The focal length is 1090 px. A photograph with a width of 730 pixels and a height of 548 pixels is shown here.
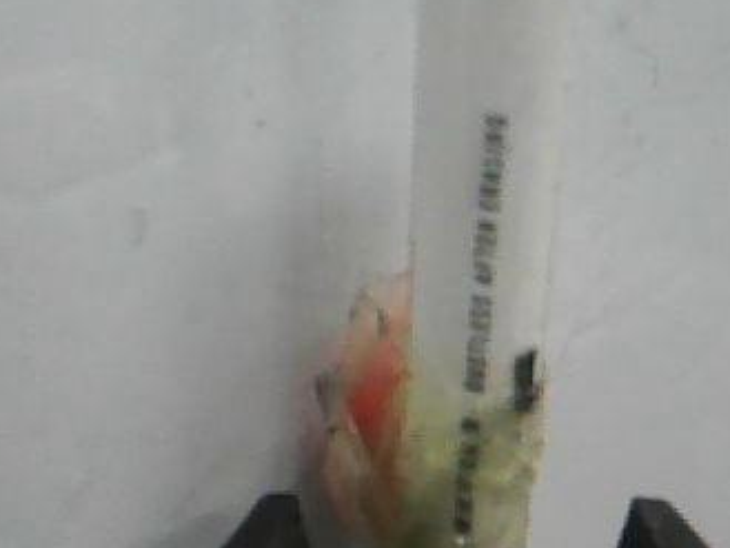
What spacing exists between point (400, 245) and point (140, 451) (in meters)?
0.037

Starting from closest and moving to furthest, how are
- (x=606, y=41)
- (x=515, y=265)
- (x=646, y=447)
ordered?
1. (x=515, y=265)
2. (x=606, y=41)
3. (x=646, y=447)

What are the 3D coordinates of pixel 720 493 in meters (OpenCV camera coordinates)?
(0.061, 0.038, 0.184)

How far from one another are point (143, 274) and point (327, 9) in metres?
0.033

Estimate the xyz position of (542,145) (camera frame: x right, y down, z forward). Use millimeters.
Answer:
(17, -12, 103)

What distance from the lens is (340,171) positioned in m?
0.123

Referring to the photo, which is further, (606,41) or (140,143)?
(606,41)

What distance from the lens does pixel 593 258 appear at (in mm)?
148

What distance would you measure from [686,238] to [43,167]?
0.092m

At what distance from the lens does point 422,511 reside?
116 millimetres

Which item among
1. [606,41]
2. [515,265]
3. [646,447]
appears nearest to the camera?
[515,265]

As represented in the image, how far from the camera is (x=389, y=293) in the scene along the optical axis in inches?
4.95

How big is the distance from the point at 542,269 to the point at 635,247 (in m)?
0.047

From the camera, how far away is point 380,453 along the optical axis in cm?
11.9

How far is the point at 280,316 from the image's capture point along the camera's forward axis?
12.5 cm

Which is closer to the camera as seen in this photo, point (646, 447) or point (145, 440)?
point (145, 440)

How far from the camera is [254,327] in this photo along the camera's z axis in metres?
0.124

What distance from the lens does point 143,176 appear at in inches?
4.39

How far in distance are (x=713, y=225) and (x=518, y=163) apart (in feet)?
0.222

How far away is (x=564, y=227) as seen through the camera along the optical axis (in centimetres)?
14.3

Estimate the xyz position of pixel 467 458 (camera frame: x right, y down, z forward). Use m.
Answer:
(0.011, 0.019, 0.112)

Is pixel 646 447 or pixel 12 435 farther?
pixel 646 447

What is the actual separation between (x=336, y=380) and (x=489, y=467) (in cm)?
2.3
